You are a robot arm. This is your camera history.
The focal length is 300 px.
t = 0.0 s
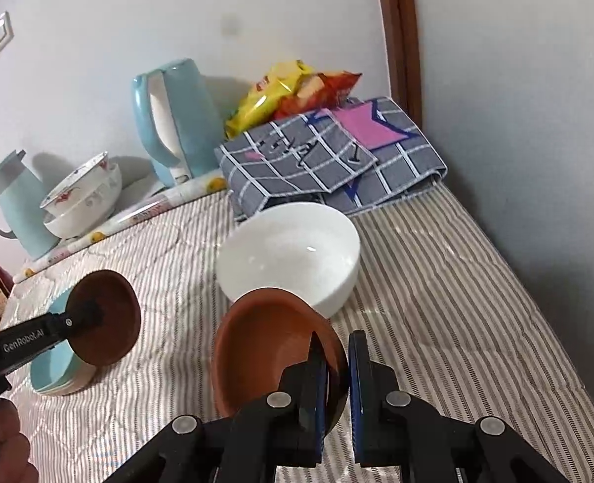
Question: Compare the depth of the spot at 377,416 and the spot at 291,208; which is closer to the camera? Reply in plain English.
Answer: It looks like the spot at 377,416 is nearer.

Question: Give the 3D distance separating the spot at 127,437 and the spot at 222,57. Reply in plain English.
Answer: roughly 60.3 cm

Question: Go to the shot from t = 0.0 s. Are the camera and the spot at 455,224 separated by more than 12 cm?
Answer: yes

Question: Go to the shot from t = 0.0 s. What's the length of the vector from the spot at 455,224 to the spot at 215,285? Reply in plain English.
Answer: Roughly 27.4 cm.

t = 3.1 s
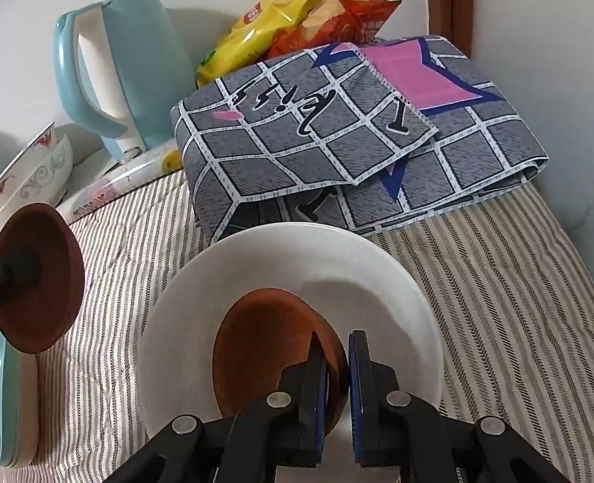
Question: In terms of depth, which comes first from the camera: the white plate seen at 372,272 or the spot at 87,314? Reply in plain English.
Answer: The white plate seen at 372,272, I think.

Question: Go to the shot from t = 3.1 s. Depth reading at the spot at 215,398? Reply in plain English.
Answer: Its depth is about 12.8 cm.

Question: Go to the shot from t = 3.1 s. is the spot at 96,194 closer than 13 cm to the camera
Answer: no

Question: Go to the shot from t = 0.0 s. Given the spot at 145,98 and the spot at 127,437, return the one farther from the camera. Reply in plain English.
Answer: That's the spot at 145,98.

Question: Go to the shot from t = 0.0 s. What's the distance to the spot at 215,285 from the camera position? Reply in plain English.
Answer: Approximately 32.3 cm.

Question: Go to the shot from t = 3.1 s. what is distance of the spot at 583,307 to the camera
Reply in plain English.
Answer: Somewhere near 12.4 cm.

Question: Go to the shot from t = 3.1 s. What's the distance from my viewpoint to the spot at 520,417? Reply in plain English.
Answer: About 10.4 cm from the camera.

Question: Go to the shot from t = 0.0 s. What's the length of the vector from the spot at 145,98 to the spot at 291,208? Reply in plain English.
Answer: Approximately 27.4 cm.

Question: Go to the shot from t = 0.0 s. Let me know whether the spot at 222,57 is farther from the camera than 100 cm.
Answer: no

